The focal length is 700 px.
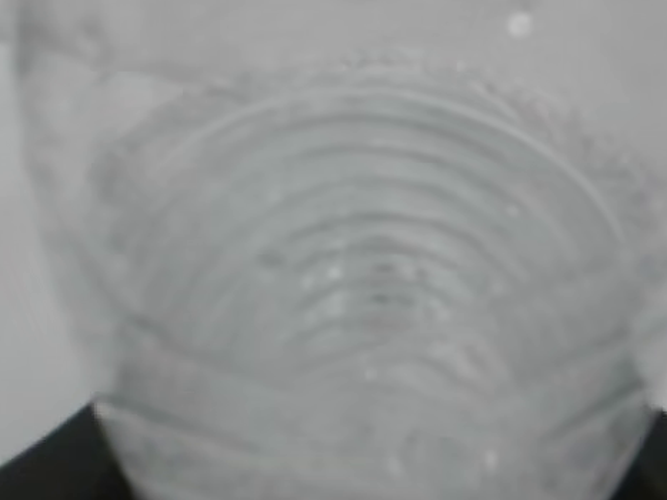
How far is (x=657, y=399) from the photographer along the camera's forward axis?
0.968ft

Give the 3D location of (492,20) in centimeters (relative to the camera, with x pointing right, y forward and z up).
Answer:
(9.3, 40.2, 13.5)

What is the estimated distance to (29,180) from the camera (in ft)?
1.44

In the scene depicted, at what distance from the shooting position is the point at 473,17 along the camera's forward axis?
1.330 feet

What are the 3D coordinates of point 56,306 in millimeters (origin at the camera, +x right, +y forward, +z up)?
(-135, 356, -27)

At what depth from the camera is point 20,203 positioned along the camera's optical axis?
1.393 ft

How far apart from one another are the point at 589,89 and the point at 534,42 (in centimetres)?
4.2

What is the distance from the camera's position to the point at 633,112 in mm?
399

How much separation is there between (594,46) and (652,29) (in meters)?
0.03

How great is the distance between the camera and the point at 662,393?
0.30 m

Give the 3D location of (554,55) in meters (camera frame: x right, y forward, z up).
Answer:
(0.129, 0.398, 0.114)

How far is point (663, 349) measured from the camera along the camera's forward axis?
1.039 feet

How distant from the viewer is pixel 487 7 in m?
0.40

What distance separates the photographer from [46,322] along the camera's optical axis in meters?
0.35
